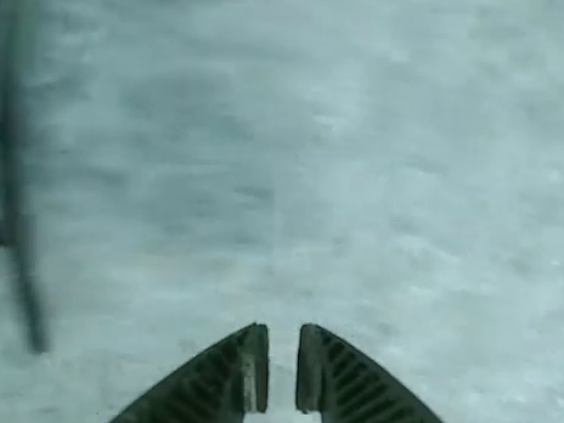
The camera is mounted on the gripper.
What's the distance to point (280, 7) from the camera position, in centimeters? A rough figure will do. 13
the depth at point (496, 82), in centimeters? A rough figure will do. 13
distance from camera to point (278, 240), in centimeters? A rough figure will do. 14
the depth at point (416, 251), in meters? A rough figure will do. 0.14
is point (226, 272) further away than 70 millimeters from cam yes
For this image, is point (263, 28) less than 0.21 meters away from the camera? yes
